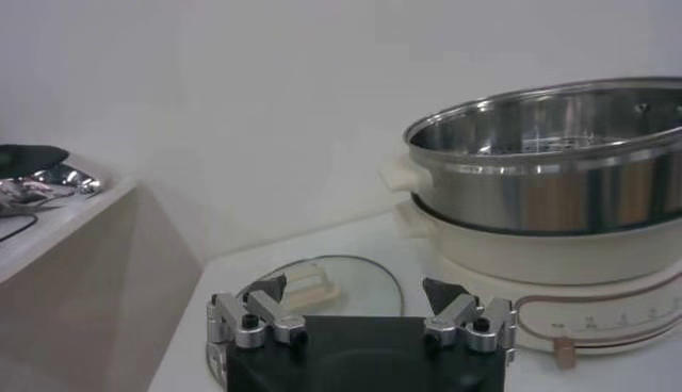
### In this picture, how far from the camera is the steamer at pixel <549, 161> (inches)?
Roughly 10.7 inches

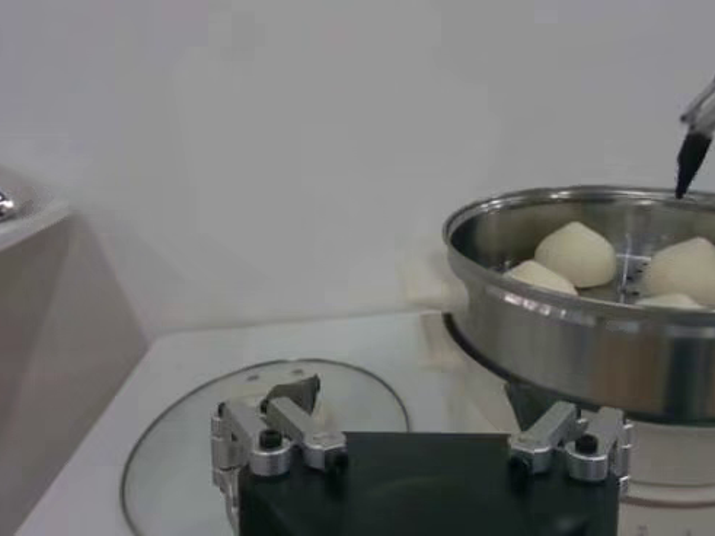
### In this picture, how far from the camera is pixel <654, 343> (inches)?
Roughly 10.0 inches

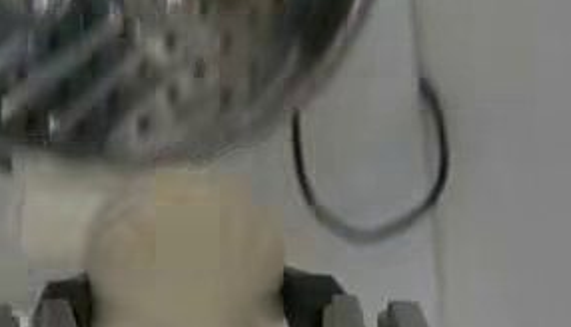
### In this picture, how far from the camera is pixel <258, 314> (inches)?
Roughly 8.8 inches

